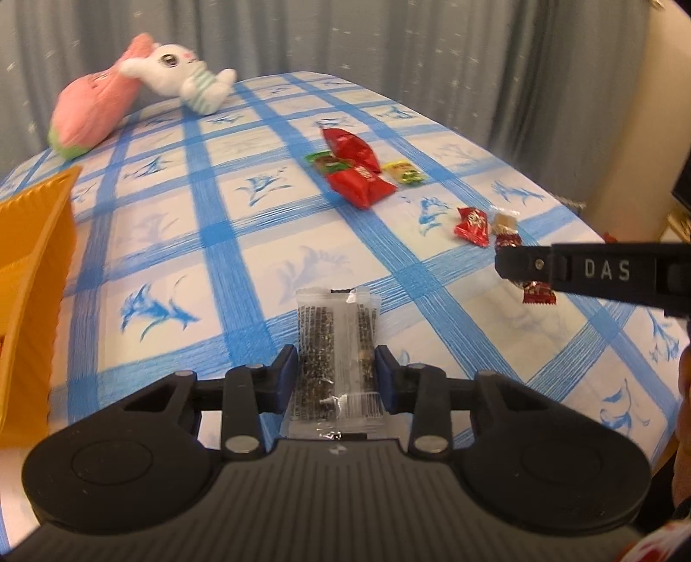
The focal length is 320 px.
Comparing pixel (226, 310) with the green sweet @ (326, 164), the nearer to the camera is pixel (226, 310).
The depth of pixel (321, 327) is 159 mm.
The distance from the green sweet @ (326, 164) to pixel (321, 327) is 195 mm.
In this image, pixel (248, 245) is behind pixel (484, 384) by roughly 154 mm.
